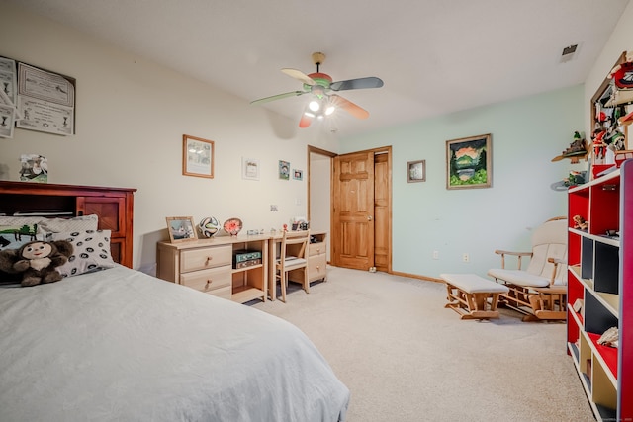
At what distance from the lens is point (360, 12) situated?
1.88m

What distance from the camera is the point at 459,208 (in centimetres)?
379

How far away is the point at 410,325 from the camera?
2432 millimetres

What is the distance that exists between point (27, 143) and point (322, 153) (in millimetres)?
3638

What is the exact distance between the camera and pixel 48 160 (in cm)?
200

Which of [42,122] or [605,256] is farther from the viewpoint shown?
[42,122]

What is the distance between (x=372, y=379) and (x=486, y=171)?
3169 millimetres

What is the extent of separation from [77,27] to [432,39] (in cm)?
287

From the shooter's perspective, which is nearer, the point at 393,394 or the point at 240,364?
the point at 240,364

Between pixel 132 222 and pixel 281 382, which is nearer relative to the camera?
pixel 281 382

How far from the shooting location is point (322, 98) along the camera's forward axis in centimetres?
257

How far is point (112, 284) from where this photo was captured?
1450 mm

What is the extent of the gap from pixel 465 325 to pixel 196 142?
3294 millimetres

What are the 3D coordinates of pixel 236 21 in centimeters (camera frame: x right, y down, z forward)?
(-60, -144, 199)

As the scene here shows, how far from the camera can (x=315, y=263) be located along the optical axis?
373 centimetres

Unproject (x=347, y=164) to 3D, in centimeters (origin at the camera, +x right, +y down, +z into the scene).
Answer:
(60, -89, 501)

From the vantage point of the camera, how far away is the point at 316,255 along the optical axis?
3.76 meters

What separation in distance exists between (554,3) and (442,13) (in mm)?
730

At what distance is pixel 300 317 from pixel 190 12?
2709mm

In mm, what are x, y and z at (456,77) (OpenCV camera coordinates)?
(1497, -1429, 2805)

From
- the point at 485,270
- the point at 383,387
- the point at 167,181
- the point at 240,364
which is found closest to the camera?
the point at 240,364

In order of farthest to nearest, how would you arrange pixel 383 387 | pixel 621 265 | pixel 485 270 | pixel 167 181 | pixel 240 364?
pixel 485 270 > pixel 167 181 > pixel 383 387 > pixel 621 265 > pixel 240 364

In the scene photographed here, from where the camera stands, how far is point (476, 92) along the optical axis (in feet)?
10.4
